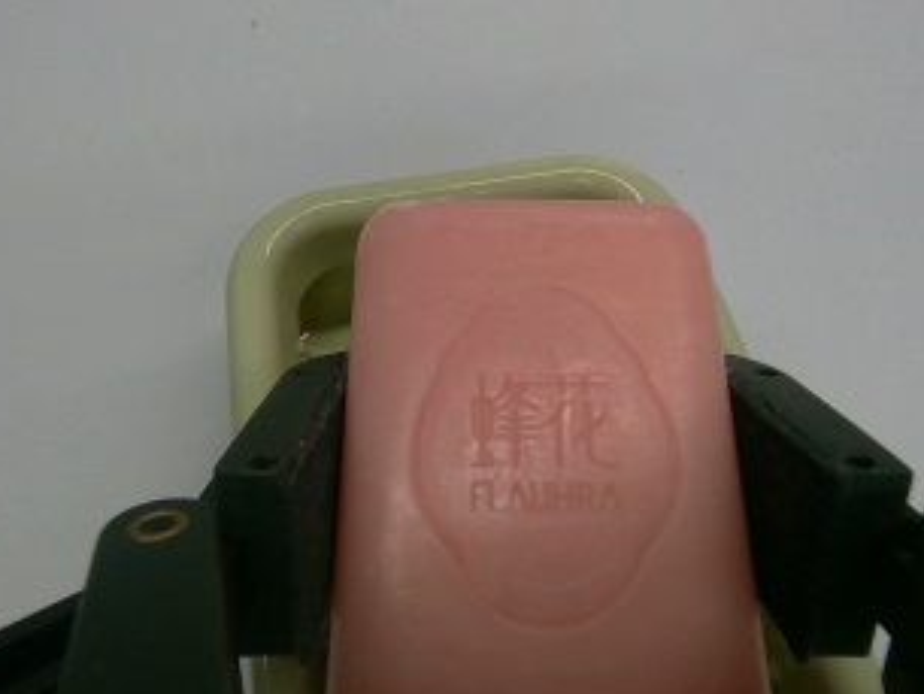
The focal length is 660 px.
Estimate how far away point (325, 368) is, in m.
0.097
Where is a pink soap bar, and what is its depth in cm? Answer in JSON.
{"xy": [543, 601], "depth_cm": 7.3}
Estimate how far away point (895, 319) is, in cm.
15.1
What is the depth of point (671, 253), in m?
0.089
